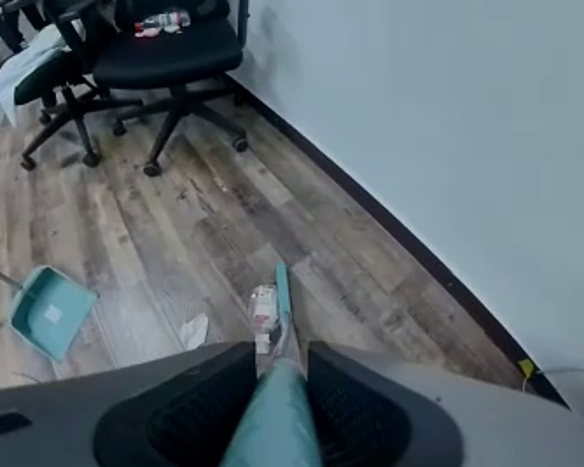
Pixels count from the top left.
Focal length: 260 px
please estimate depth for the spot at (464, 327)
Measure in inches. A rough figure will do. 31 inches, roughly.
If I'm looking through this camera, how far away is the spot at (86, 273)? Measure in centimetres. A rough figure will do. Somewhere near 75 centimetres.
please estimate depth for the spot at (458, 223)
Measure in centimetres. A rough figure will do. About 71 centimetres from the camera.
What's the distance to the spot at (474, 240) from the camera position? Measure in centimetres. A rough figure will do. Close to 69 centimetres.
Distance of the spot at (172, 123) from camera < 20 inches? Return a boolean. false
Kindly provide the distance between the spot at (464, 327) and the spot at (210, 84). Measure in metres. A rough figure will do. Estimated: 1.64 metres.
